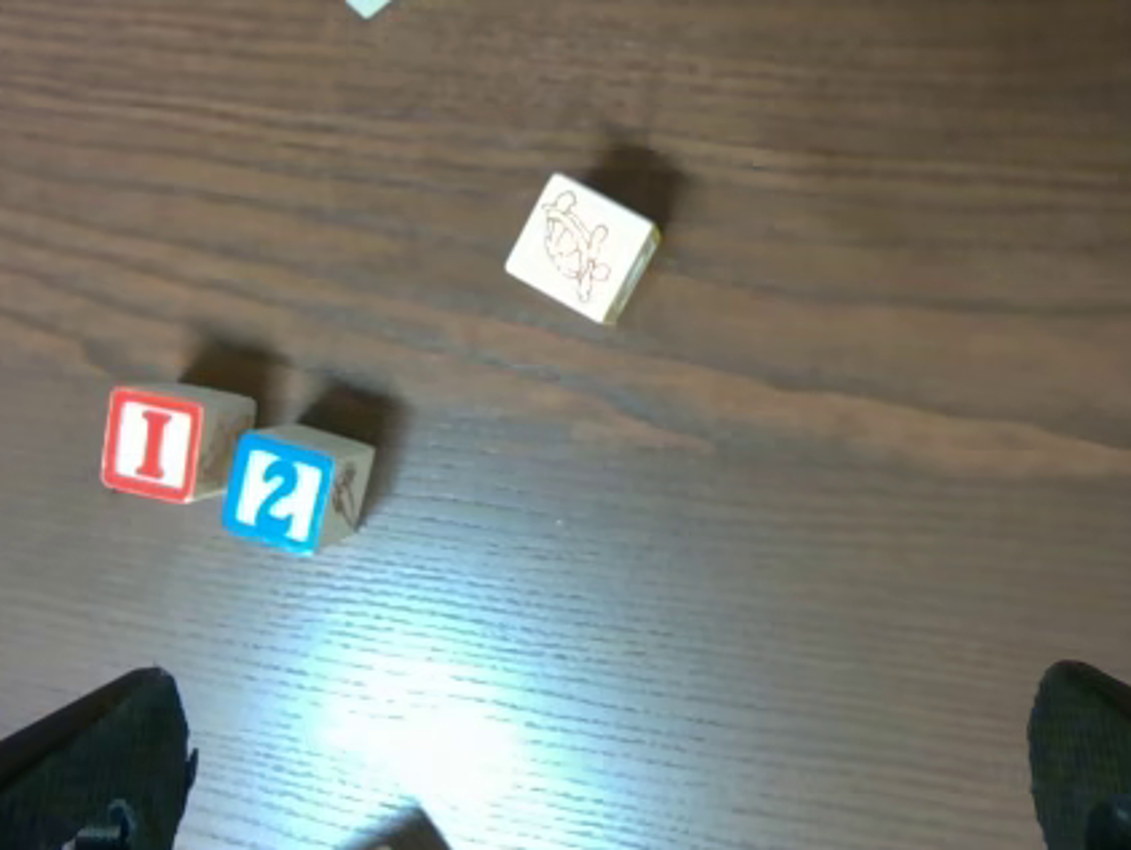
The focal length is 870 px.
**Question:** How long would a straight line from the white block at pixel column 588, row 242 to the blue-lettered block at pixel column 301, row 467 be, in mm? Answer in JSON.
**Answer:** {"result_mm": 102}

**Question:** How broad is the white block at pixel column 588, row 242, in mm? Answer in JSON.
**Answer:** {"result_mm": 33}

